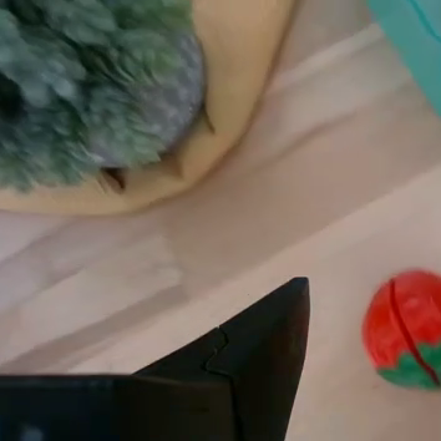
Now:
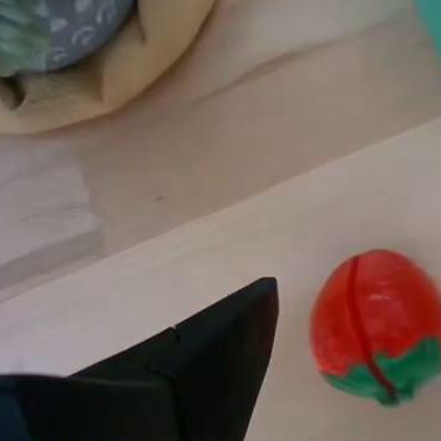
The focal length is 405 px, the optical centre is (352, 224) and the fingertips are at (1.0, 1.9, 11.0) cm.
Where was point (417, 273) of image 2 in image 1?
out of view
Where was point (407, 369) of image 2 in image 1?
out of view
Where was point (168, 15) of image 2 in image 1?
[229, 110]
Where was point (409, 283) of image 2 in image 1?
[437, 290]
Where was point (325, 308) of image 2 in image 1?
[374, 317]
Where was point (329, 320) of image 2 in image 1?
[378, 326]
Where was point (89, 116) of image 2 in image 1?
[174, 191]
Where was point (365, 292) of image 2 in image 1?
[404, 301]
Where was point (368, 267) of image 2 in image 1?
[403, 281]
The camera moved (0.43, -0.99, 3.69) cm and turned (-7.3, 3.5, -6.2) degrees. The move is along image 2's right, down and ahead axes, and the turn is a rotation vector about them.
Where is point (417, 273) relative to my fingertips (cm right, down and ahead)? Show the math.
In image 1: out of view, so can't triangulate
Depth ≈ 13.3 cm
Right of the camera = (x - centre x) × depth / focal length = (417 - 352) × 13.3 / 405 = 2.1 cm
Down from the camera = (y - centre y) × depth / focal length = (273 - 224) × 13.3 / 405 = 1.6 cm
Offset = (right, down, depth) - fingertips = (2.1, 1.6, 13.3) - (1.0, 1.9, 11.0) = (1.1, -0.3, 2.3) cm
If I closed now, would that point be between the fingertips? no
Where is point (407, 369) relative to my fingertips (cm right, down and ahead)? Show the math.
In image 1: out of view, so can't triangulate
Depth ≈ 11.3 cm
Right of the camera = (x - centre x) × depth / focal length = (407 - 352) × 11.3 / 405 = 1.5 cm
Down from the camera = (y - centre y) × depth / focal length = (369 - 224) × 11.3 / 405 = 4.0 cm
Offset = (right, down, depth) - fingertips = (1.5, 4.0, 11.3) - (1.0, 1.9, 11.0) = (0.5, 2.1, 0.3) cm
If I closed now, would that point be between the fingertips? no
